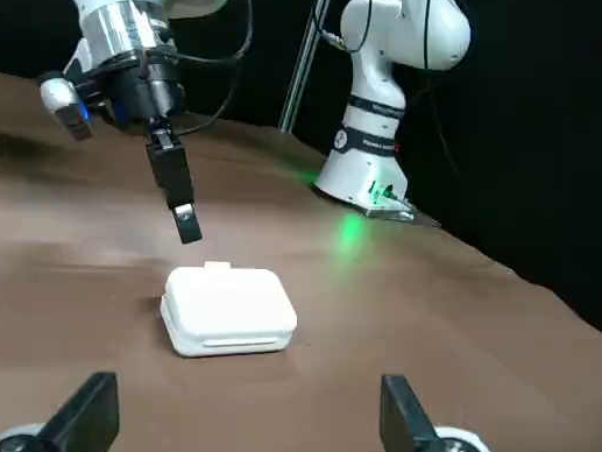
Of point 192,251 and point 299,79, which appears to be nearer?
point 192,251

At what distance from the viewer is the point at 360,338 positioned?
0.469 meters

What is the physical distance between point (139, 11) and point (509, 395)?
0.501 metres

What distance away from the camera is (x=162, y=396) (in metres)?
0.313

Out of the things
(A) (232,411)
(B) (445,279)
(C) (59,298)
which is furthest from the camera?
(B) (445,279)

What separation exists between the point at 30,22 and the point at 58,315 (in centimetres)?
108.9

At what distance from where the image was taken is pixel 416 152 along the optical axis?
1.002m

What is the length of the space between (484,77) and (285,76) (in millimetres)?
796

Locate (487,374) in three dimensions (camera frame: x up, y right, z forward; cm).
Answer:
(-15.4, 19.3, 47.5)

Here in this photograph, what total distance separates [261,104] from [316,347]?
1.219 metres

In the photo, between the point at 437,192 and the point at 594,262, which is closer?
the point at 594,262

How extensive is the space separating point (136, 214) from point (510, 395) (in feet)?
1.567

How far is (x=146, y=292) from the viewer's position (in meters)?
0.425

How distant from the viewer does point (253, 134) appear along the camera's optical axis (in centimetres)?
134.9

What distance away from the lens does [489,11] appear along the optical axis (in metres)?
0.853

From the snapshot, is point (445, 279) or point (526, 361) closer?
point (526, 361)

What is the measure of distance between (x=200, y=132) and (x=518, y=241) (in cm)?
78.5

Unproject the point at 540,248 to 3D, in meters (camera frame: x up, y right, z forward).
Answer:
(-0.039, 0.405, 0.784)

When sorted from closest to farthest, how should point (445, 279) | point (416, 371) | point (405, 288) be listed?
point (416, 371) < point (405, 288) < point (445, 279)

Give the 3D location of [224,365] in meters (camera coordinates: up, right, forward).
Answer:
(-0.114, -0.063, 0.365)

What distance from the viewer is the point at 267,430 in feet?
1.031

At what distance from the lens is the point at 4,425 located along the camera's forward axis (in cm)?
25.4

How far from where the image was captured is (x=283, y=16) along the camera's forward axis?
1.426m
